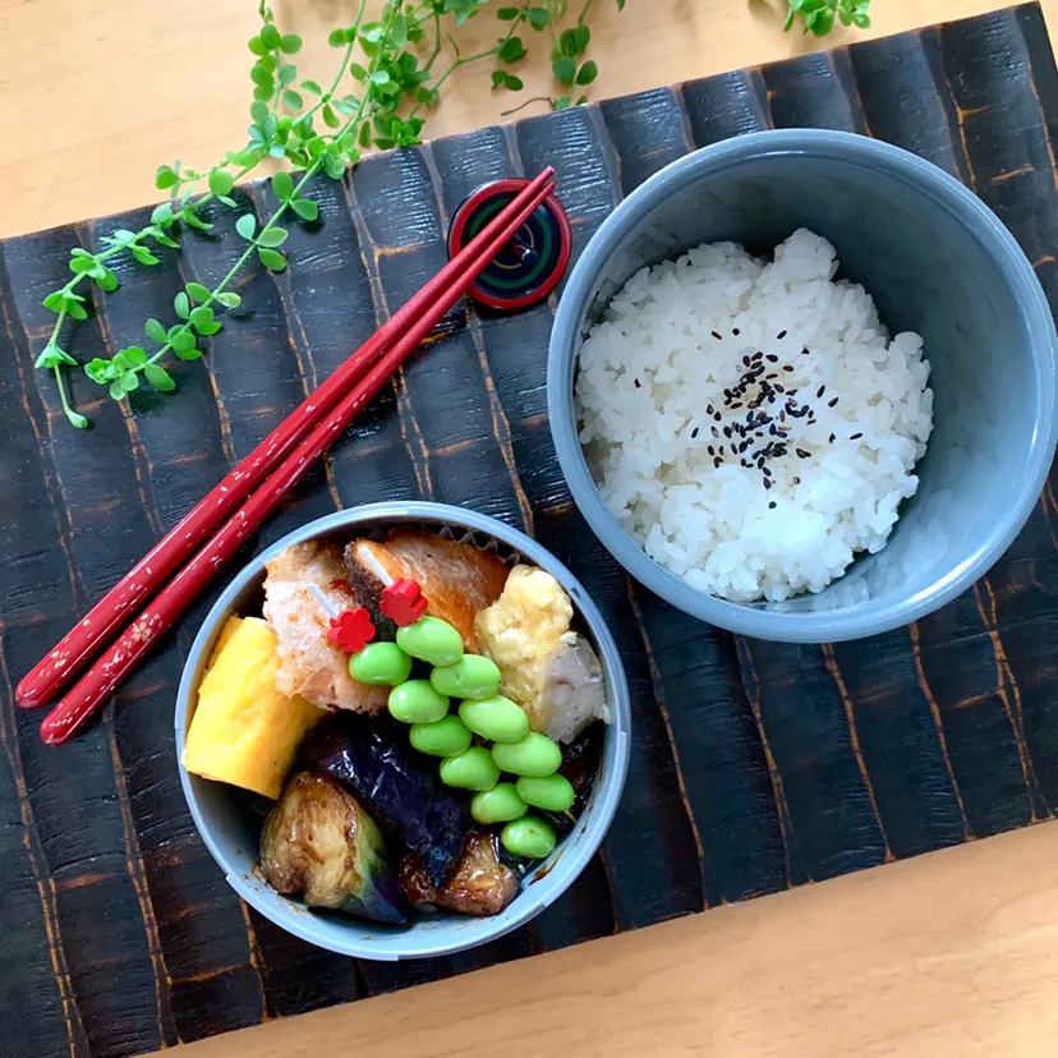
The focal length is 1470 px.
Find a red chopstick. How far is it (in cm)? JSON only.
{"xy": [256, 510], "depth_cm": 41.8}
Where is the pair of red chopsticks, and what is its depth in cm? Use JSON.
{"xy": [240, 483], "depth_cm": 42.0}
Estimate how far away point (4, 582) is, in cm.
43.5
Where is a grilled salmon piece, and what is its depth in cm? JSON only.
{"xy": [312, 628], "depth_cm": 38.4}
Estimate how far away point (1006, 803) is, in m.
0.44
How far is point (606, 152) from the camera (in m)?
0.43
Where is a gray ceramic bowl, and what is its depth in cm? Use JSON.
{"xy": [245, 826], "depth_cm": 41.7}
